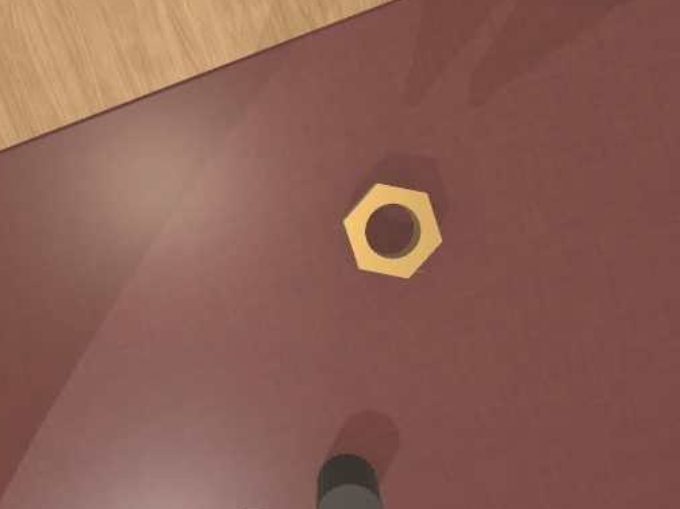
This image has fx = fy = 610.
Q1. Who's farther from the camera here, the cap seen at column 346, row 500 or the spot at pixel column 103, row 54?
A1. spot at pixel column 103, row 54

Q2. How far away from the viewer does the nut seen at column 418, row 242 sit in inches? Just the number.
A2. 8.9

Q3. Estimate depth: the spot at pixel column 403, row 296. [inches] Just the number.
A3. 9.6

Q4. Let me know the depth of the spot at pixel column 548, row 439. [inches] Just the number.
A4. 9.9

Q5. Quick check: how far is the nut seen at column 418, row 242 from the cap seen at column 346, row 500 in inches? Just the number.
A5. 3.9

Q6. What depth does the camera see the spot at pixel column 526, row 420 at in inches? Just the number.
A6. 9.9

